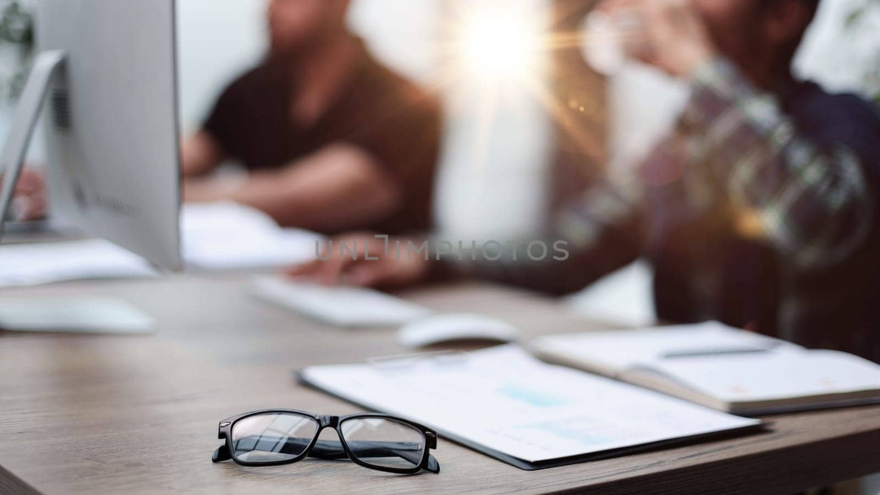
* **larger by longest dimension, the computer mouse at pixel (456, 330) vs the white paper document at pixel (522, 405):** the white paper document
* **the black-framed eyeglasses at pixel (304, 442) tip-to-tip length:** 14 cm
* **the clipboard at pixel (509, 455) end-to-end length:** 31 cm
